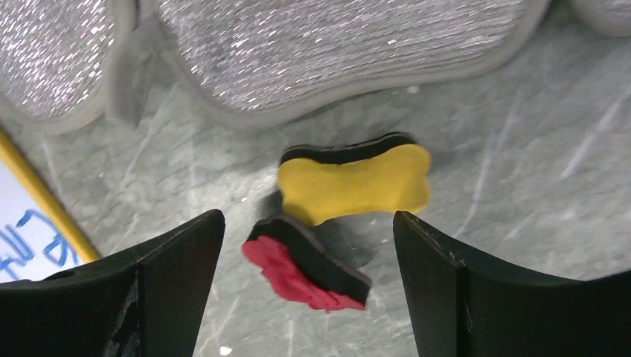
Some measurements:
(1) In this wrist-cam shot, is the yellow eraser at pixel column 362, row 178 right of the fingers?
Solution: yes
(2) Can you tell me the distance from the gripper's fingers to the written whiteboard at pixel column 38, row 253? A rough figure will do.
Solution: 17 cm
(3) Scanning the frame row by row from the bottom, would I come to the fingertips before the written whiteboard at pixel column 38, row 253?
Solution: no
